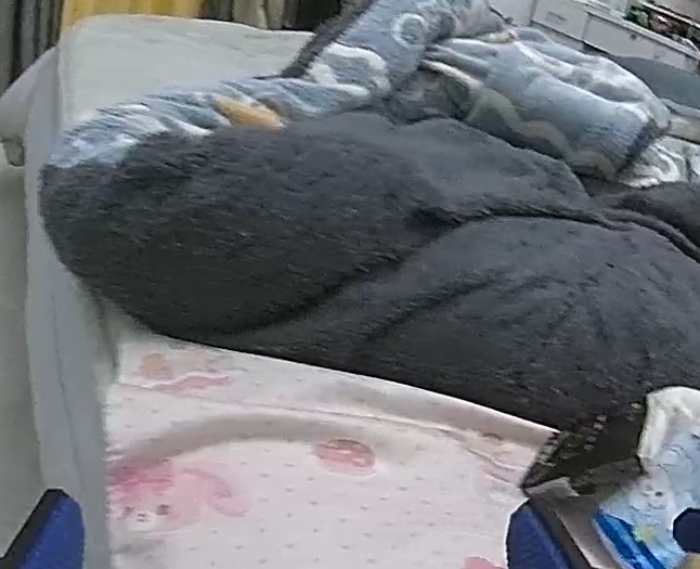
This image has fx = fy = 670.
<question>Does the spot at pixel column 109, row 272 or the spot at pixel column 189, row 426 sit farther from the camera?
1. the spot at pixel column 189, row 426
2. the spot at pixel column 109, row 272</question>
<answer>2.</answer>
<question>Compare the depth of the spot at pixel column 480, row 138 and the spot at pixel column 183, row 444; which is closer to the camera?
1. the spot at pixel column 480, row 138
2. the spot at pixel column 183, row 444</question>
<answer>2.</answer>
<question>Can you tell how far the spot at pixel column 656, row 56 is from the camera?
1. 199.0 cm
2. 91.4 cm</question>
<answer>1.</answer>
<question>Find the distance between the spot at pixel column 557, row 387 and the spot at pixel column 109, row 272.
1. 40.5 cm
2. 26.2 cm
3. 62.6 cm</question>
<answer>2.</answer>
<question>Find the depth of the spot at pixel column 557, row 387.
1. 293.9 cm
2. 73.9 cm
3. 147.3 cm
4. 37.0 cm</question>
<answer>4.</answer>
